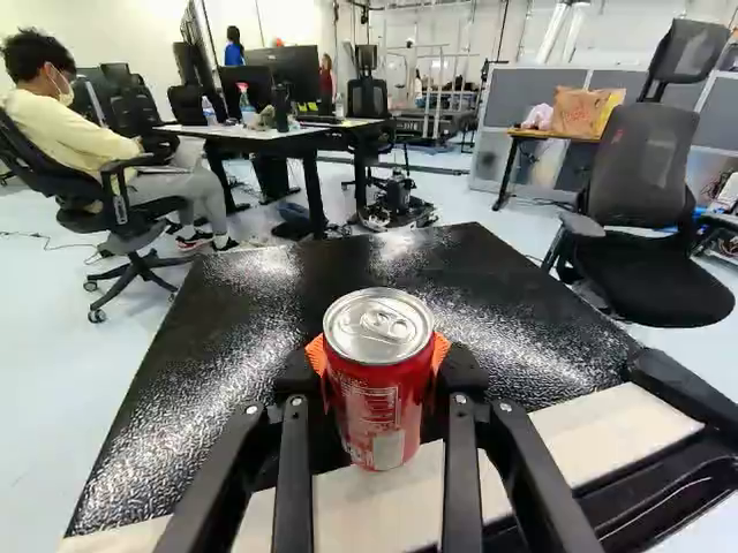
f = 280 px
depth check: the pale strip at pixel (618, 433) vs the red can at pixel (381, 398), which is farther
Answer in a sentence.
Of the pale strip at pixel (618, 433) and the red can at pixel (381, 398), the camera is farther from the pale strip.

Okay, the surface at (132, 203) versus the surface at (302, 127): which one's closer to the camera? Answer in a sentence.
Between the surface at (132, 203) and the surface at (302, 127), the one closer to the camera is the surface at (132, 203).

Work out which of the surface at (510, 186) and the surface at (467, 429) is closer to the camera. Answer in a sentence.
Of the surface at (510, 186) and the surface at (467, 429), the lower depth value goes to the surface at (467, 429).

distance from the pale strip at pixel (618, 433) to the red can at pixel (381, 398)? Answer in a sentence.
As the crow flies, the pale strip at pixel (618, 433) to the red can at pixel (381, 398) is 194 millimeters.

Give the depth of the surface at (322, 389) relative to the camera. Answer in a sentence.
In camera coordinates, the surface at (322, 389) has a depth of 137 millimeters.

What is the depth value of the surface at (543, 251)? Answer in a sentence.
Measured from the camera, the surface at (543, 251) is 2111 millimeters away.

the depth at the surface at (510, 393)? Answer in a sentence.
By my estimate, the surface at (510, 393) is 222 millimeters from the camera.

